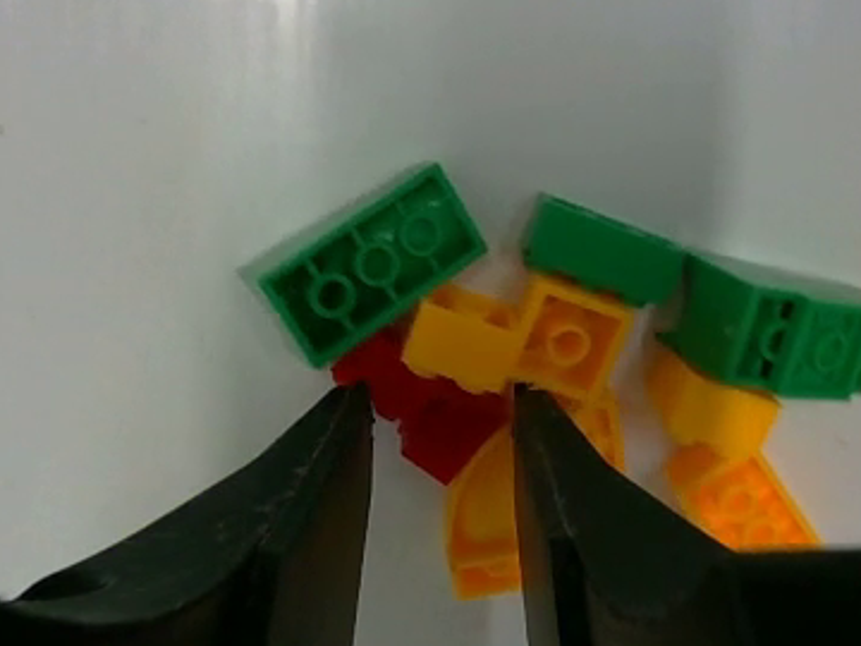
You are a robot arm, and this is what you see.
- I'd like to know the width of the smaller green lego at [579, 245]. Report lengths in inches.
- 0.4 in
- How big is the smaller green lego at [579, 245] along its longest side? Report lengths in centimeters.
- 2.5 cm
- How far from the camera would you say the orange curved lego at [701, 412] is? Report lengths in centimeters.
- 14.5 cm
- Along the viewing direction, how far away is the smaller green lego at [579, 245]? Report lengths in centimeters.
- 14.2 cm
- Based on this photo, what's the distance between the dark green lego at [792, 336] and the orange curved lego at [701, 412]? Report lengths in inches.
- 0.7 in
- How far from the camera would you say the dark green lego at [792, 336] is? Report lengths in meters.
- 0.138 m
